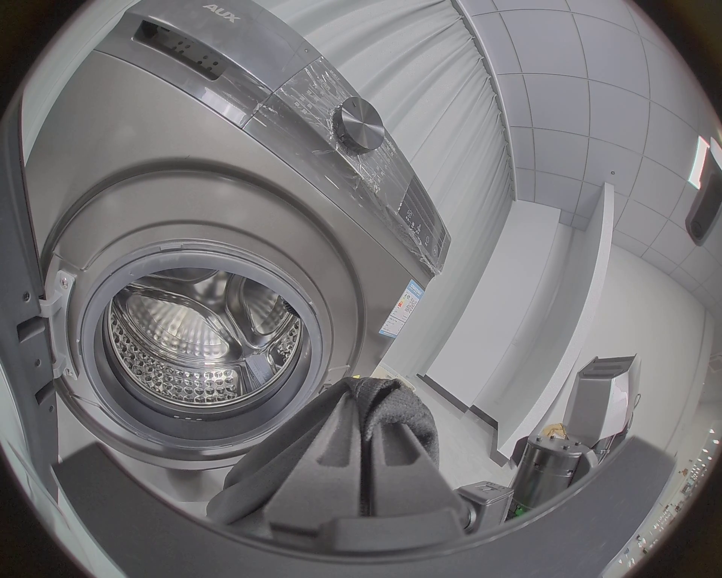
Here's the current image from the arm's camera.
**I want to know how far point (513, 248) is from the camera. [metres]**
2.1 metres

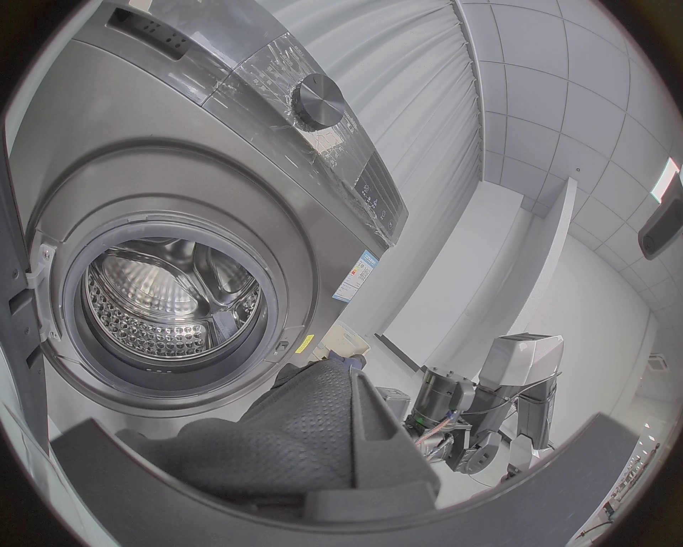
**I want to know how far point (266, 301) is from the camera. [metres]**
0.3 metres

